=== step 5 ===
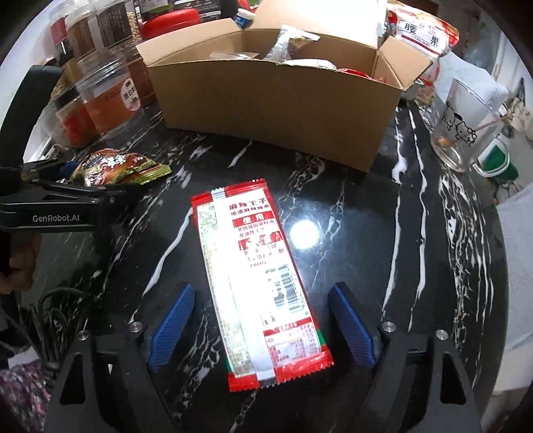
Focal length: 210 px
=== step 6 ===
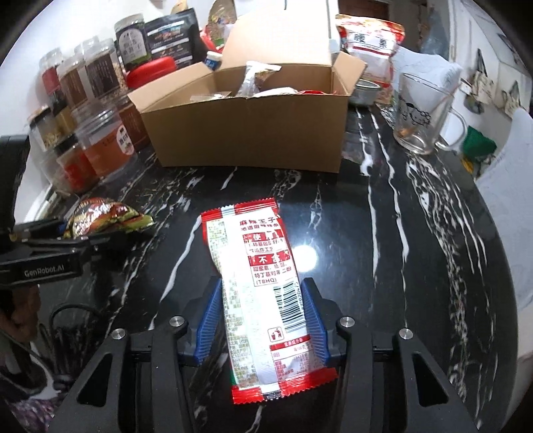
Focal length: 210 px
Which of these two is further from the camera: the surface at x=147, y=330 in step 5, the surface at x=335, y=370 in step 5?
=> the surface at x=335, y=370 in step 5
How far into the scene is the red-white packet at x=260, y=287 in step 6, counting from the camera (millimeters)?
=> 117 mm
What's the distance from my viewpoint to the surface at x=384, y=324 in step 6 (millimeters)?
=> 109 mm
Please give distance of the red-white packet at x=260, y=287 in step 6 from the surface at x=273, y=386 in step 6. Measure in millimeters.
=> 60 mm
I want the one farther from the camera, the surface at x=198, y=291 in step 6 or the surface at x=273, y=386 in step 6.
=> the surface at x=198, y=291 in step 6
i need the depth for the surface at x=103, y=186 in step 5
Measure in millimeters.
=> 116 mm
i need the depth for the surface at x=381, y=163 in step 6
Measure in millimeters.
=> 215 mm
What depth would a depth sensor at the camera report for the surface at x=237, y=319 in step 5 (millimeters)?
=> 106 mm
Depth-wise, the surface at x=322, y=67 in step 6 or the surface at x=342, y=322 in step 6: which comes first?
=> the surface at x=342, y=322 in step 6
